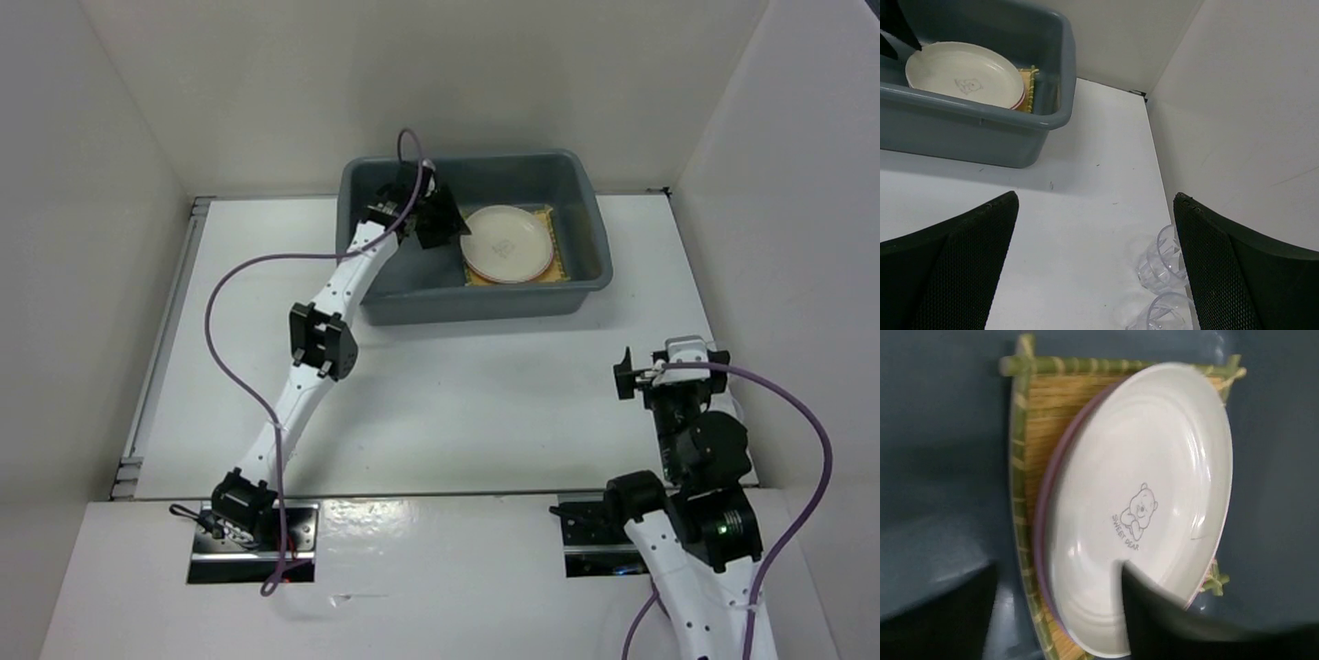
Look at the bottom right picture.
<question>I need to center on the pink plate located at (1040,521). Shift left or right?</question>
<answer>Left, judging by the image.</answer>
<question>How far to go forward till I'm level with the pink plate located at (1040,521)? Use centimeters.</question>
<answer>Around 3.4 cm forward.</answer>
